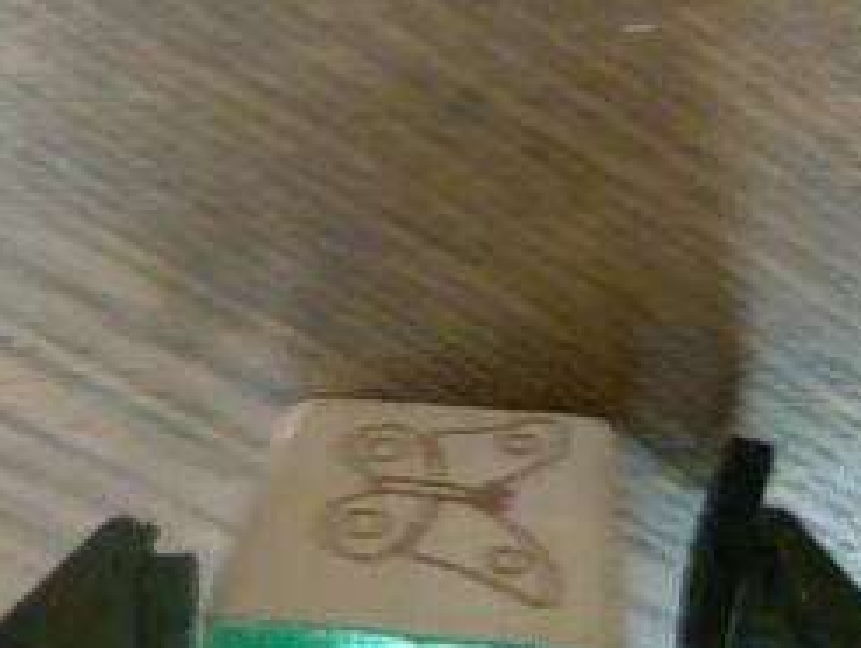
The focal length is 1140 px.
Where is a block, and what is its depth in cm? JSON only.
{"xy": [418, 604], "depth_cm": 8.2}
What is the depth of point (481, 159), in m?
0.10
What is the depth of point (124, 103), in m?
0.10
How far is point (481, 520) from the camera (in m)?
0.09
